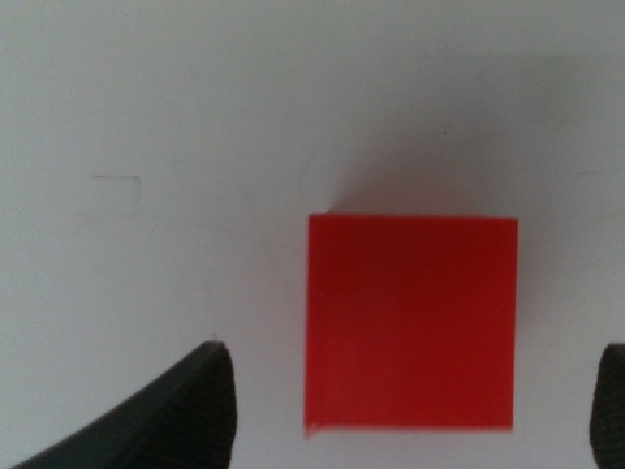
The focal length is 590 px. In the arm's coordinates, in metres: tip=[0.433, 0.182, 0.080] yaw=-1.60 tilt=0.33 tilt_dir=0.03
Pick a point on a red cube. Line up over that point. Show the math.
Red cube: at (412, 323)
Spot straight below the gripper: (409, 359)
Offset right in the image ≈ 0.001 m
Offset up in the image ≈ 0.009 m
Image right, in the arm's axes = (cos(yaw), sin(yaw)) = (cos(-1.60), sin(-1.60)) = (-0.029, -1.000)
Image up, in the arm's axes = (-sin(yaw), cos(yaw)) = (1.000, -0.029)
Move = offset right × image right + offset up × image up = 0.001 × (-0.029, -1.000) + 0.009 × (1.000, -0.029) = (0.009, -0.001) m
New position = tip + move = (0.433, 0.182) + (0.009, -0.001) = (0.442, 0.181) m
Distance to move = √(0.009² + (-0.001)²) = 0.009 m
Already lined up (within 0.02 m)? 0.009 < 0.02, so yes
